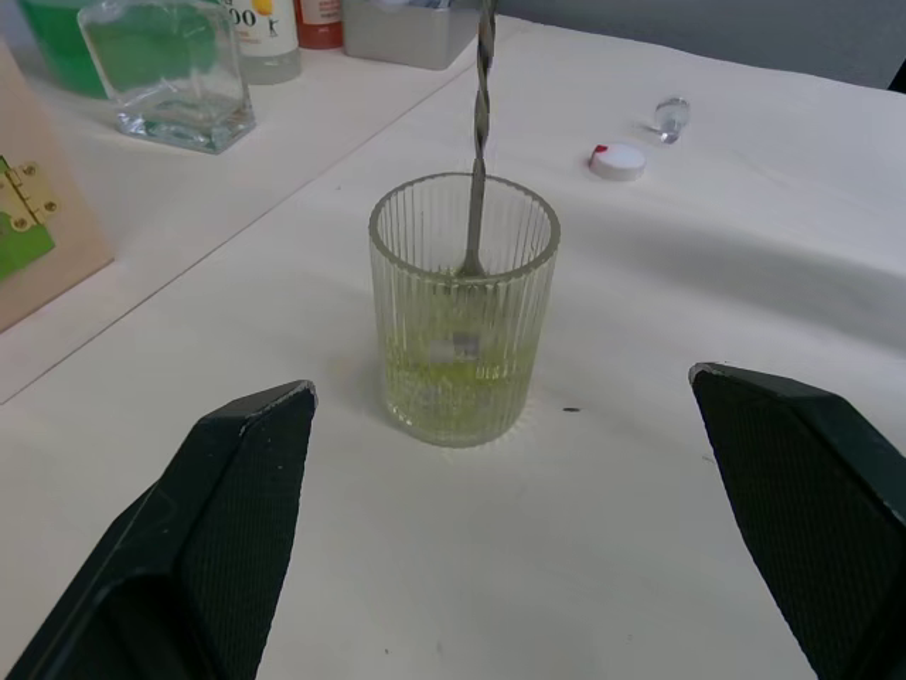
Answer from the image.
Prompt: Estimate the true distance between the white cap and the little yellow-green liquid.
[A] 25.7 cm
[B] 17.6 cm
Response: [A]

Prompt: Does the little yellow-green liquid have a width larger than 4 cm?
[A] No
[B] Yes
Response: [B]

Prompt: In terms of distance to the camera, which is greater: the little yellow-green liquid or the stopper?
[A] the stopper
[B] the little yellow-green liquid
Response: [A]

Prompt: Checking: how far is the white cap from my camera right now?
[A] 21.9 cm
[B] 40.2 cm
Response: [B]

